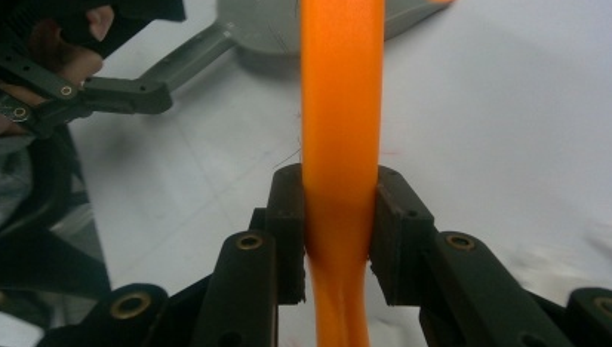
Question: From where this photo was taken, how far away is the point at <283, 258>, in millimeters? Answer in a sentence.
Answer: The z-distance from the camera to the point at <283, 258> is 78 mm.

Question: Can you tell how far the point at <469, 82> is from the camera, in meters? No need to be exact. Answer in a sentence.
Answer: From where the picture was taken, the point at <469, 82> is about 0.20 m away.

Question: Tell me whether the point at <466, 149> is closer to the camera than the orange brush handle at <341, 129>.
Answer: No

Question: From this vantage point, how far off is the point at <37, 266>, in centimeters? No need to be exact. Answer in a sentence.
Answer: In this image, the depth of the point at <37, 266> is roughly 36 cm.

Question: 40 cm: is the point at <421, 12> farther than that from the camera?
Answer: No

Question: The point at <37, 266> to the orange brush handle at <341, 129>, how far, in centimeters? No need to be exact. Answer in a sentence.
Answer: In the real scene, the point at <37, 266> and the orange brush handle at <341, 129> are separated by 43 cm, point to point.

